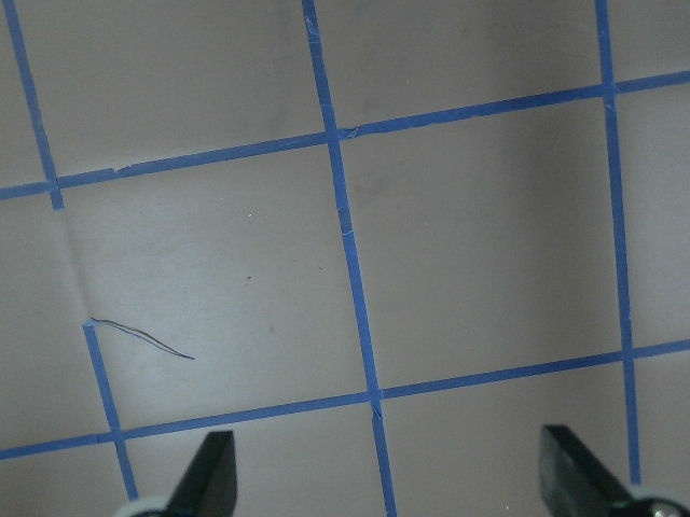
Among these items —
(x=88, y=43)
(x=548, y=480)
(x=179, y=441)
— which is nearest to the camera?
(x=548, y=480)

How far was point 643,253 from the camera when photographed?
1.479 feet

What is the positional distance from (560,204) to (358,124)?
19.1 centimetres

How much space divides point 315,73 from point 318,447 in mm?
342

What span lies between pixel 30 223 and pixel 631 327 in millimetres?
549

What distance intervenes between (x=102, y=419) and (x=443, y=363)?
0.33 metres

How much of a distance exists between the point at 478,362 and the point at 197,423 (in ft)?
0.89

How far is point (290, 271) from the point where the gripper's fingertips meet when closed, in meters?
0.30

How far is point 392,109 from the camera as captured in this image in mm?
426

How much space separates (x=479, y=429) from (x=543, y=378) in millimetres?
78

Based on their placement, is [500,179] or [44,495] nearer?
[500,179]

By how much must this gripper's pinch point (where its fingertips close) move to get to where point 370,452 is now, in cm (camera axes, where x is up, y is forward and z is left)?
(-12.9, 32.2, -1.0)

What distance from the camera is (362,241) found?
1.464 ft

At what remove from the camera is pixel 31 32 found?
1.349 ft

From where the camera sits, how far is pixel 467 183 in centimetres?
43.8

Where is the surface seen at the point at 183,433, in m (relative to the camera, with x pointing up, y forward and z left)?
(-0.166, 0.476, 0.155)

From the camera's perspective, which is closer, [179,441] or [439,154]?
[439,154]

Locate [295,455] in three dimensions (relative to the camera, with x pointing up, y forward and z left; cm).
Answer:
(-18.9, 48.1, 4.9)

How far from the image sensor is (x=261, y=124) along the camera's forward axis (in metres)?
0.43

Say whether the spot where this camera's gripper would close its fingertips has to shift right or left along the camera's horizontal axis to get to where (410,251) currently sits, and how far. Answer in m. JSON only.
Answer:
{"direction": "right", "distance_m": 0.045}

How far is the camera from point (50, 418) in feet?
1.55

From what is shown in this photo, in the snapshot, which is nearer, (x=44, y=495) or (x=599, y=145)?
(x=599, y=145)

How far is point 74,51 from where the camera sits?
0.41 m

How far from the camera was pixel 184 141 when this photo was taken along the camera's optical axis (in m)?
0.43

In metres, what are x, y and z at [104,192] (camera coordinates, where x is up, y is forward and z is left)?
(0.058, 0.435, 0.211)

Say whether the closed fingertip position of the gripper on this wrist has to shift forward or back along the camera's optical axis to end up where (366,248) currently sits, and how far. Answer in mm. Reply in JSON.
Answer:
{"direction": "forward", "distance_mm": 287}

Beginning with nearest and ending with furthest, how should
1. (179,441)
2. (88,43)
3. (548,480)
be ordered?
(548,480), (88,43), (179,441)
